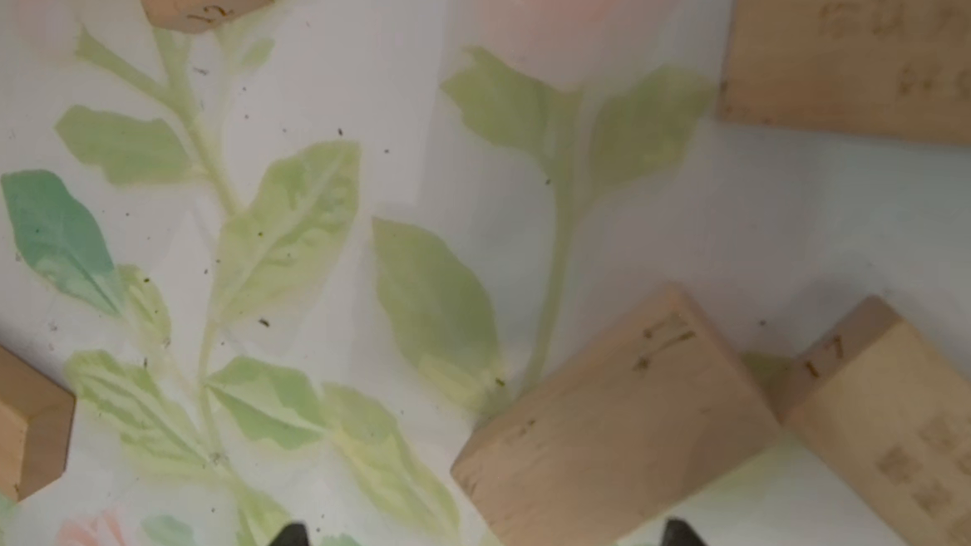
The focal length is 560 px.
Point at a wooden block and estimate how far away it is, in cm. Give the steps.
Position in the image: (650, 414)
Edges: (493, 531), (733, 353)
Span in pixels = √((733 − 493)² + (531 − 353)²) = 299 px
Real span ≈ 6.3 cm
Depth = focal length × real span / span in pixels = 560 × 6.3 / 299 = 11.8 cm
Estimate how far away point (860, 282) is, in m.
0.108
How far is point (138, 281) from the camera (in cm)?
16.2
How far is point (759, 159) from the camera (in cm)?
11.0
